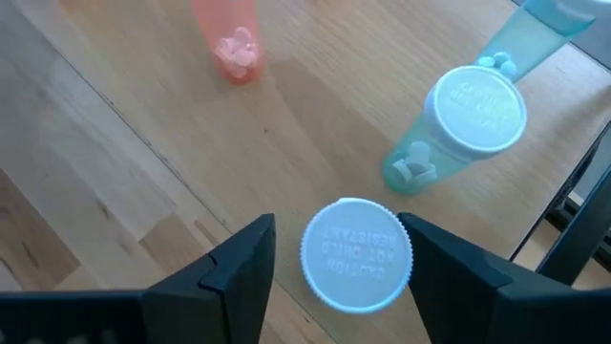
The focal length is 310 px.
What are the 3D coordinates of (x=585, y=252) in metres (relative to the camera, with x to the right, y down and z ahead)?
(0.093, 0.027, 0.104)

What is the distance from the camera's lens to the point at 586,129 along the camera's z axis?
0.510 ft

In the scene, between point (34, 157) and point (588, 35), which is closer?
point (588, 35)

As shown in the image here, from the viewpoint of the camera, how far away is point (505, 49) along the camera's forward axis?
13.7cm

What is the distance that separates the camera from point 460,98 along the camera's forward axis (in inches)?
3.34

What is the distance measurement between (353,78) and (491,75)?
0.08 metres

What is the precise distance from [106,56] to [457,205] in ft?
0.60

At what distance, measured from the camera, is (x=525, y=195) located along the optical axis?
0.14 metres

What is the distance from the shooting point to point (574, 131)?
0.508ft

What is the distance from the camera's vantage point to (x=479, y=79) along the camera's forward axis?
8.7cm

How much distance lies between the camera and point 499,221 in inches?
5.51

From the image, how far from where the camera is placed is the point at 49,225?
268mm

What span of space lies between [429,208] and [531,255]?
0.722ft

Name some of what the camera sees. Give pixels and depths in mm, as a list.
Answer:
- white-capped bottle (356, 257): 72 mm
- teal bottle (469, 120): 83 mm

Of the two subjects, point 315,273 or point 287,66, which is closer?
point 315,273

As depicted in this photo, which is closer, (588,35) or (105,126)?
(588,35)

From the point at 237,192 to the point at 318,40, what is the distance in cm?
8.9

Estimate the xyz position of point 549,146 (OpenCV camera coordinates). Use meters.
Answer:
(0.117, -0.013, 0.152)
